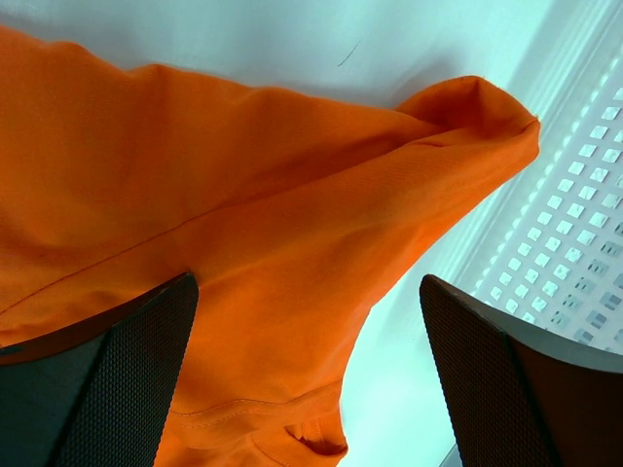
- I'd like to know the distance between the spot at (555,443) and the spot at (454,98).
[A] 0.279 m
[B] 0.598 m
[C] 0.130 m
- C
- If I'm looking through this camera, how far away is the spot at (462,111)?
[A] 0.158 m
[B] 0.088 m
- A
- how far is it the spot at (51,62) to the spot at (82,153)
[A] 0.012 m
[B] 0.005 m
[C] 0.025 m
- C
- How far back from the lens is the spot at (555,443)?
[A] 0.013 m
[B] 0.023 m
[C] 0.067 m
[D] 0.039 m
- C
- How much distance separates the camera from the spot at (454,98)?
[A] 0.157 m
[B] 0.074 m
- A
